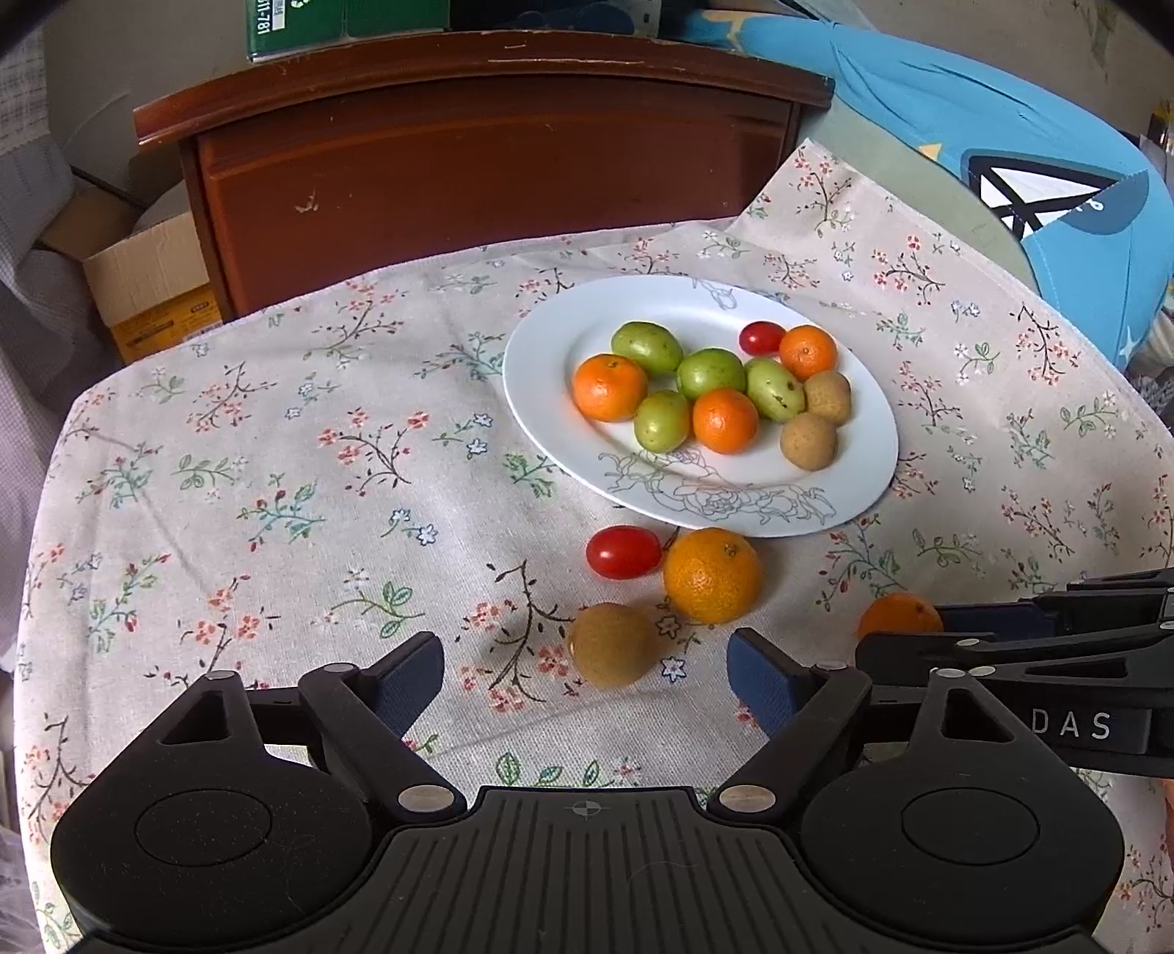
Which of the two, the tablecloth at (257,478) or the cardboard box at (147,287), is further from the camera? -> the cardboard box
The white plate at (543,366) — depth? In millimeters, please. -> 261mm
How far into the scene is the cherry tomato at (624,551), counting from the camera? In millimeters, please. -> 194mm
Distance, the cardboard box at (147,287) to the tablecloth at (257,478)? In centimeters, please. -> 29.7cm
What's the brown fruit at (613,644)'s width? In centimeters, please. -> 2.9cm
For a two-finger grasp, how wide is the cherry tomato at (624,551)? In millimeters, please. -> 19mm
